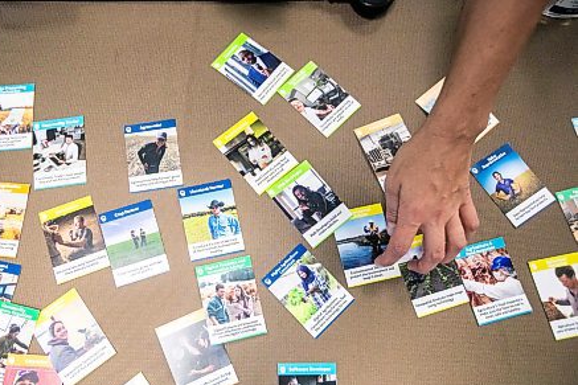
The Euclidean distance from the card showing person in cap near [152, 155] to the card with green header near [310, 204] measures 20 centimetres.
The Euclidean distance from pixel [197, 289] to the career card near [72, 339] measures 15 centimetres.
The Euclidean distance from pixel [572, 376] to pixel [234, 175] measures 44 centimetres.
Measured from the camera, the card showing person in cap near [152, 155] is 104 centimetres away.
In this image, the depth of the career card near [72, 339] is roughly 98 centimetres.
